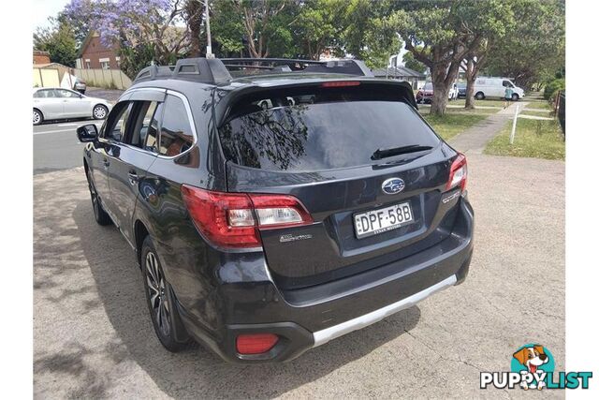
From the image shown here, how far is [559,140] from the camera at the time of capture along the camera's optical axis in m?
12.1

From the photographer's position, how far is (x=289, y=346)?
2.15m

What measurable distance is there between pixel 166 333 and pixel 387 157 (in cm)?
183

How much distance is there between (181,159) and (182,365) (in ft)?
4.34

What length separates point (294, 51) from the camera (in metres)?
33.2

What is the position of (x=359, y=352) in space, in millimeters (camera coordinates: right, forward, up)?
(401, 2855, -1014)

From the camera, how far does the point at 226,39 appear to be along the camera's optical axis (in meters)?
30.8

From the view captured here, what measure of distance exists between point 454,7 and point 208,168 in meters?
15.1

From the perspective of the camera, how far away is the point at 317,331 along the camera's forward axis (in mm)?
2184

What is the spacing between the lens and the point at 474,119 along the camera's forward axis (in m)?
19.6

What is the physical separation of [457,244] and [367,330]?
2.95 feet

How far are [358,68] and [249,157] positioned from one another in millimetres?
1532

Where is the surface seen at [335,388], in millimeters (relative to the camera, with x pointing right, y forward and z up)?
(213, 2541, -1113)

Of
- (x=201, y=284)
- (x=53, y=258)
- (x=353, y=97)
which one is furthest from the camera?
(x=53, y=258)

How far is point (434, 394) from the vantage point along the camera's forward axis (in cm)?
248

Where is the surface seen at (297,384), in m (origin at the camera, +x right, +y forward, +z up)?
(-0.01, 2.58, -1.11)

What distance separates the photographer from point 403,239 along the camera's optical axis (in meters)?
2.49

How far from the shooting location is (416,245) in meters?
2.59

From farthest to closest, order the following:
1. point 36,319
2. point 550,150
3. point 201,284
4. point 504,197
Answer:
1. point 550,150
2. point 504,197
3. point 36,319
4. point 201,284

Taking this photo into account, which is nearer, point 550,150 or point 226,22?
point 550,150

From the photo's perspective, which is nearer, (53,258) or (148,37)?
(53,258)

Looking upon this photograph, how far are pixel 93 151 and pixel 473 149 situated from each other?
9.26 meters

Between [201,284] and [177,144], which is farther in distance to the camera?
[177,144]
